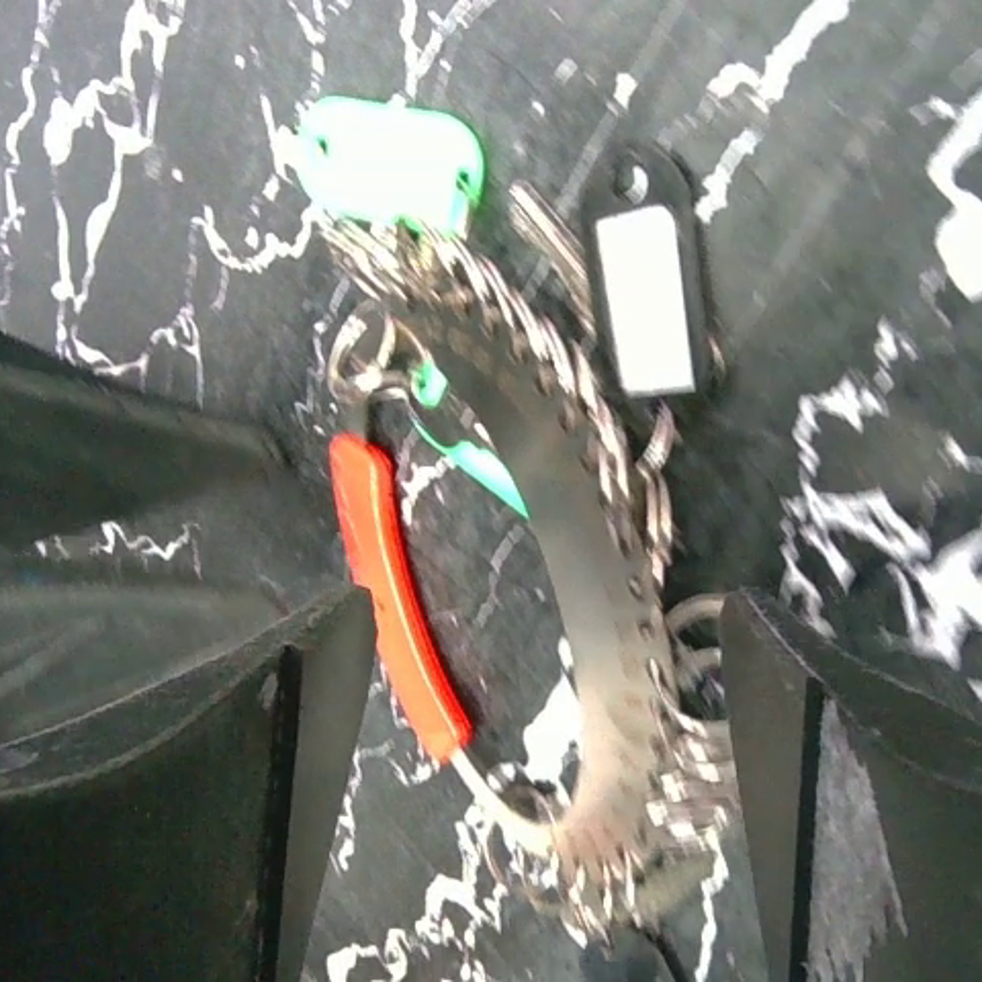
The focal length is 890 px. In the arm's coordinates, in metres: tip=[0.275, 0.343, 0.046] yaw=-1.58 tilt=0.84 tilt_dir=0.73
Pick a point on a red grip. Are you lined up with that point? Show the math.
Red grip: at (367, 506)
Spot straight below the gripper: (616, 566)
Gap right in the image ≈ -0.071 m
Gap up in the image ≈ -0.002 m
Image right, in the arm's axes = (cos(yaw), sin(yaw)) = (cos(-1.58), sin(-1.58)) = (-0.009, -1.000)
Image up, in the arm's axes = (-sin(yaw), cos(yaw)) = (1.000, -0.009)
Move = gap right × image right + gap up × image up = -0.071 × (-0.009, -1.000) + (-0.002) × (1.000, -0.009) = (-0.001, 0.071) m
Target = tip + move = (0.275, 0.343) + (-0.001, 0.071) = (0.274, 0.414) m
Length of the move = √((-0.001)² + 0.071²) = 0.071 m
Lined up (within 0.02 m)? 0.071 ≥ 0.02, so no
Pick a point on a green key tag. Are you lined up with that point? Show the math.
Green key tag: at (391, 158)
Spot straight below the gripper: (616, 566)
Gap right in the image ≈ -0.056 m
Gap up in the image ≈ 0.074 m
Image right, in the arm's axes = (cos(yaw), sin(yaw)) = (cos(-1.58), sin(-1.58)) = (-0.009, -1.000)
Image up, in the arm's axes = (-sin(yaw), cos(yaw)) = (1.000, -0.009)
Move = gap right × image right + gap up × image up = -0.056 × (-0.009, -1.000) + 0.074 × (1.000, -0.009) = (0.075, 0.055) m
Target = tip + move = (0.275, 0.343) + (0.075, 0.055) = (0.350, 0.398) m
Length of the move = √(0.075² + 0.055²) = 0.093 m
Lined up (within 0.02 m)? 0.093 ≥ 0.02, so no
